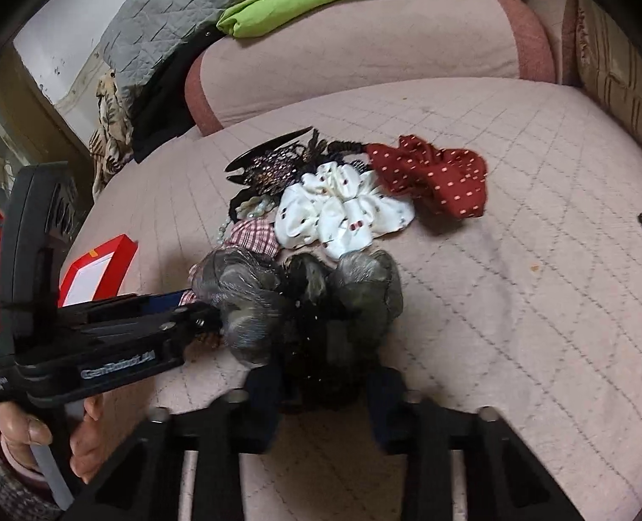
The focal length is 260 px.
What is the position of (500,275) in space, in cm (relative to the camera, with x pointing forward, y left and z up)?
(12.4, -10.3, -0.7)

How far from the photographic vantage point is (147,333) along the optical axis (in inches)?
3.38

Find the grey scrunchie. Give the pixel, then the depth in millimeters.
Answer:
[300,300], 111 millimeters

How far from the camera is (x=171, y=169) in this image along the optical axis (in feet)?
1.456

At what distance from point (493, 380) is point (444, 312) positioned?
0.151 feet

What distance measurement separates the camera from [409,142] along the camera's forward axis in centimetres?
16.5

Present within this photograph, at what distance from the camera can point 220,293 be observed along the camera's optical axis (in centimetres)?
10.7

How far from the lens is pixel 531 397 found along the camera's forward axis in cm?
8.1

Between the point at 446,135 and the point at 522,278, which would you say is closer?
the point at 522,278

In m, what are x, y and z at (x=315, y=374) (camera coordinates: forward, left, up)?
(0.103, 0.002, -0.048)

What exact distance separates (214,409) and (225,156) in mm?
364

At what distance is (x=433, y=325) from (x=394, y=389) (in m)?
0.055

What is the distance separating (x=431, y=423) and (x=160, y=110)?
0.796 metres

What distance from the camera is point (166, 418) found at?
60 millimetres

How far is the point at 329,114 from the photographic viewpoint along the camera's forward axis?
31.4 cm

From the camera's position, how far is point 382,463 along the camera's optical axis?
0.093m

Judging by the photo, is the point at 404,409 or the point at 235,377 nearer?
the point at 404,409

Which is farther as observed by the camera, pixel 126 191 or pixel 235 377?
pixel 126 191
